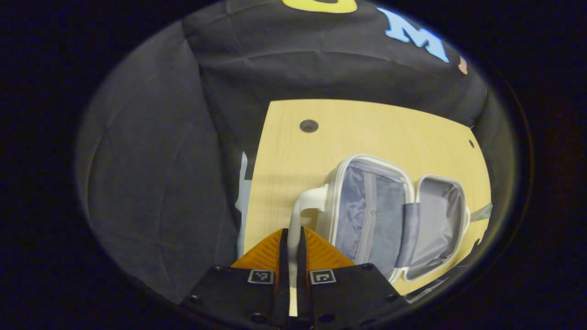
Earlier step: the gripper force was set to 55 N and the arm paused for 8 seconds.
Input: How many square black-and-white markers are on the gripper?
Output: Two markers
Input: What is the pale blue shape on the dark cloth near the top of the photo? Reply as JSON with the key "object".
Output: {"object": "letter M"}
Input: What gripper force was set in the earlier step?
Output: The gripper force was set to 55 N.
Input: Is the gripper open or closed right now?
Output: The gripper is closed, or nearly so, around a pale strap-like handle.
Input: Could you estimate how much farther the spot at (308, 107) is from the camera than the pale wood-grain table located at (367, 128)? I need it in cm.
Output: 7.1 cm
Input: Estimate the camera's range to the spot at (360, 188). I need it in cm.
Output: 23.9 cm
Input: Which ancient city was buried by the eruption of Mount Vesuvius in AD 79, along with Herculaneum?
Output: Pompeii
